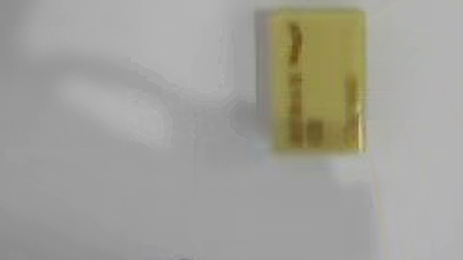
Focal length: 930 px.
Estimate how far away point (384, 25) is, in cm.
21.5
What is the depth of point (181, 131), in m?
0.22
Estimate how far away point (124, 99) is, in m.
0.21
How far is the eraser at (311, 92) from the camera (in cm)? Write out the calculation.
Physical size: about 3.3 cm
Edges: (311, 8), (311, 154)
Apparent size = 154 - 8 = 146 px
Depth = focal length * physical size / apparent size = 930 * 3.3 / 146 = 21.0 cm
